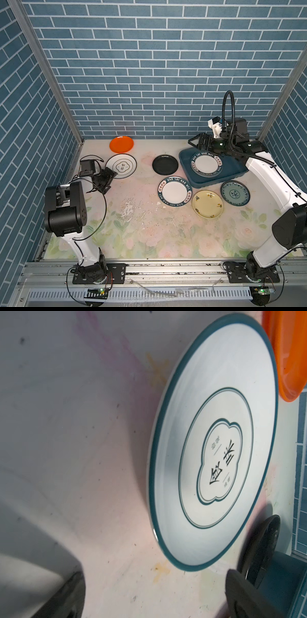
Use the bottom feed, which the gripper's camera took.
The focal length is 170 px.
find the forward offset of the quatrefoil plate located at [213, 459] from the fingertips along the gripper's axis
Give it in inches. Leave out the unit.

3.1

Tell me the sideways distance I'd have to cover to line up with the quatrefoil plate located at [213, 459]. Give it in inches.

right: 2.1

